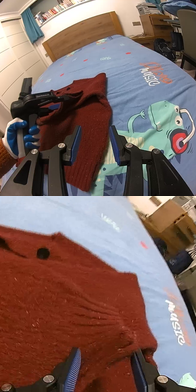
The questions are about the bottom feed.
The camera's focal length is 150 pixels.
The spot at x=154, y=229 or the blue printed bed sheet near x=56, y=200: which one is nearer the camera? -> The blue printed bed sheet near x=56, y=200.
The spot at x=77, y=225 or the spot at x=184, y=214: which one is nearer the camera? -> The spot at x=77, y=225.
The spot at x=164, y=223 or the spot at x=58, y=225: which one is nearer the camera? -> The spot at x=58, y=225.
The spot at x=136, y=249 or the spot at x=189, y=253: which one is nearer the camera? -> The spot at x=136, y=249.
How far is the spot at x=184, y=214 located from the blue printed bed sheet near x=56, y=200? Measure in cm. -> 141.1 cm.
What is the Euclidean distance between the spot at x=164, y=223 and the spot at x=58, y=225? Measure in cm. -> 152.3 cm.
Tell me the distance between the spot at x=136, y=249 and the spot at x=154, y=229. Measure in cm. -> 112.3 cm.
